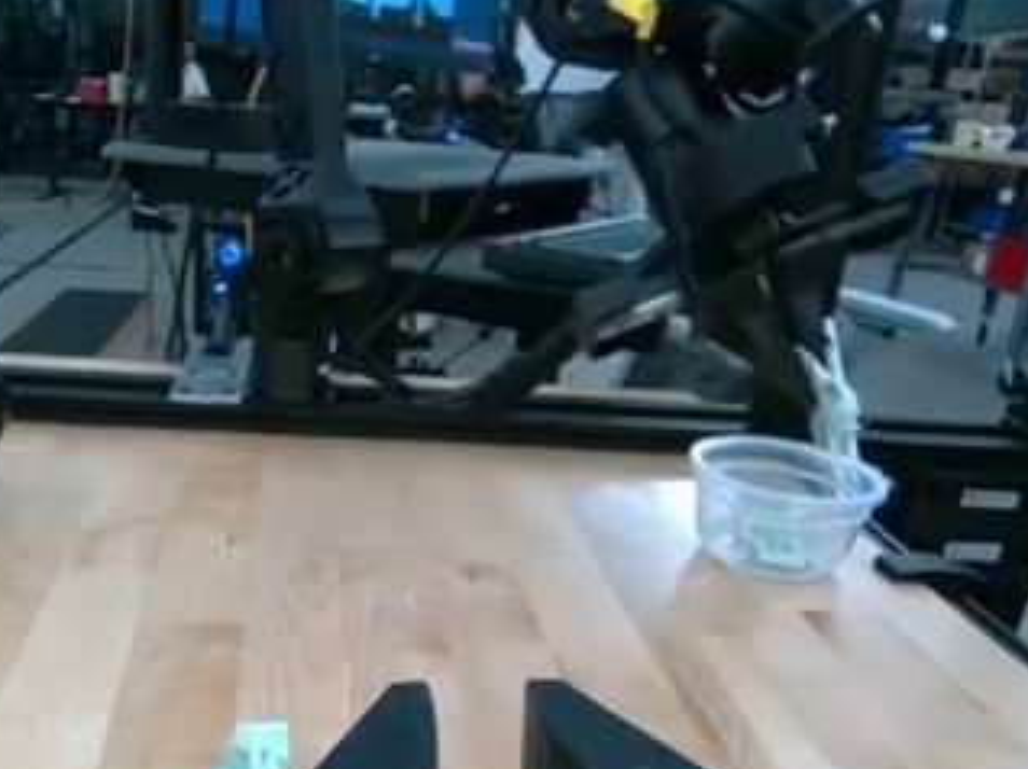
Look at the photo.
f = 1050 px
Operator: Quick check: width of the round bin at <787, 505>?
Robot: Approx. 9.3 cm
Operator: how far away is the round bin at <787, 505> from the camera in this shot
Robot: Approx. 56.5 cm
